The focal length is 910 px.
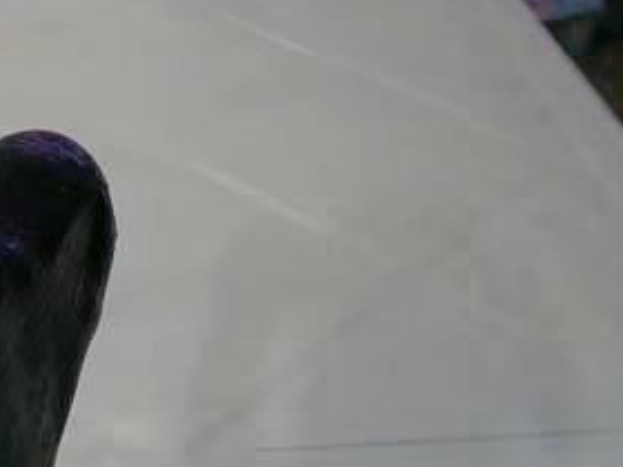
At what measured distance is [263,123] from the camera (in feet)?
1.299

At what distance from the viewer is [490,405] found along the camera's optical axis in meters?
0.287

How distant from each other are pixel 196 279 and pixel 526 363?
115 mm

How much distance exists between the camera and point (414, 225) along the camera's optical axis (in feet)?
1.160

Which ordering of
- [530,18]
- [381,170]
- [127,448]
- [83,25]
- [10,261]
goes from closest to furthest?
[10,261] < [127,448] < [381,170] < [83,25] < [530,18]

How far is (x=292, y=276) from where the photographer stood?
0.322 meters

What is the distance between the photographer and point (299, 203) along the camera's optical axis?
13.96 inches

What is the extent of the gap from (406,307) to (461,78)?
0.582ft

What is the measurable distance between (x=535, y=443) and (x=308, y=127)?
0.583ft

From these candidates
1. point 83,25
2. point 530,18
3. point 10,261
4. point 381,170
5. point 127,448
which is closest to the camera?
point 10,261

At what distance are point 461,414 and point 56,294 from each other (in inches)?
8.49

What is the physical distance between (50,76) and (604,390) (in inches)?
10.60

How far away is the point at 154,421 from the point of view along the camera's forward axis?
26.8 centimetres

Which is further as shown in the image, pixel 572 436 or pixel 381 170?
pixel 381 170

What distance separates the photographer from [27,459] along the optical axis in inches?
3.19

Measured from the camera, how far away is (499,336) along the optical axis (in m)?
0.311

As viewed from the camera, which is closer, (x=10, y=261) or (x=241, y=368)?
(x=10, y=261)

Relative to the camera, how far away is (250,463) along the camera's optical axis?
0.261m

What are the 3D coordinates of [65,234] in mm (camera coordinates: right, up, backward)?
(-24, 0, -88)

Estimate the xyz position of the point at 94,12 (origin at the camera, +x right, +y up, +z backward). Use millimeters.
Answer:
(-111, 114, -459)

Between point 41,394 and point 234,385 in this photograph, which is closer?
point 41,394

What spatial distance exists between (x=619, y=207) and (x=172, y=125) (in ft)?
0.636

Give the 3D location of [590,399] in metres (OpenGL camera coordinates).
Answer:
(0.090, -0.053, -0.294)
